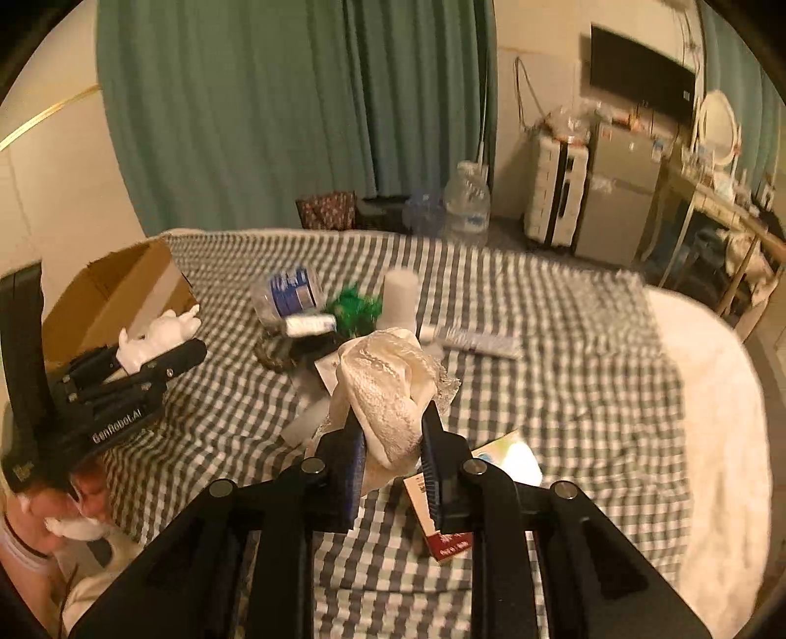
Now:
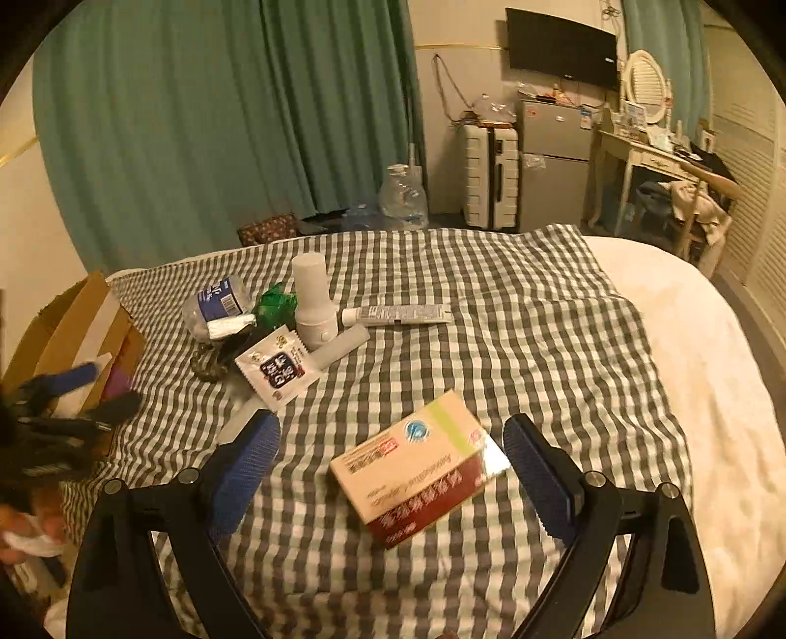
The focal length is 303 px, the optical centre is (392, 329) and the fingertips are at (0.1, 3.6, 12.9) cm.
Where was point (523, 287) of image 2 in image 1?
[586, 335]
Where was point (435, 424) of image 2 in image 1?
[499, 458]
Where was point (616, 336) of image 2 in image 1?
[656, 399]
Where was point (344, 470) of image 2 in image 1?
[416, 488]
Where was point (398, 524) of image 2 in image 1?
[454, 540]
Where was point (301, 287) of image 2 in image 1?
[391, 303]
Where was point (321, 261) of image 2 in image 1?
[415, 281]
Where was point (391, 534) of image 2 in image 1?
[446, 547]
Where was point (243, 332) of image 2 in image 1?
[325, 336]
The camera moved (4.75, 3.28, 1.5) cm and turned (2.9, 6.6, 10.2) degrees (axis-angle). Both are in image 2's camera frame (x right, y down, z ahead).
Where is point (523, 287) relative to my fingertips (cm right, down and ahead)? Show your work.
Same point in image 1: (586, 335)
Lens distortion: noticeable, but triangulation still works here
With the camera's turn undone = (586, 335) rotated by (-2.9, -6.6, -10.2) degrees = (540, 320)
Disparity in y = 320 - 287 = 33 px
Pixels from centre = 320 - 329 = -9 px
Depth = (focal length × move down - pixels from centre × move ahead) / disparity = (303 × 3.28 - (-9) × 1.5) / 33 = (993.84 - (-13.5)) / 33 = 1007.34 / 33 = 30.5 cm
Right of the camera ≈ 14.2 cm
Down from the camera ≈ -4.6 cm
From the fingertips = (right, down, depth) - fingertips = (14.2, -4.6, 30.5) - (0.1, 3.6, 12.9) = (14.1, -8.2, 17.6) cm
Between the fingers? no
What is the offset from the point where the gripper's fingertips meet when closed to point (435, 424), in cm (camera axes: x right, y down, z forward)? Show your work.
Same point in image 1: (499, 458)
Lens distortion: too large to triangulate
Estimated depth ≈ 19.9 cm
Right of the camera ≈ 2.9 cm
Down from the camera ≈ 6.5 cm
From the fingertips = (right, down, depth) - fingertips = (2.9, 6.5, 19.9) - (0.1, 3.6, 12.9) = (2.8, 2.9, 7.0) cm
Between the fingers? no
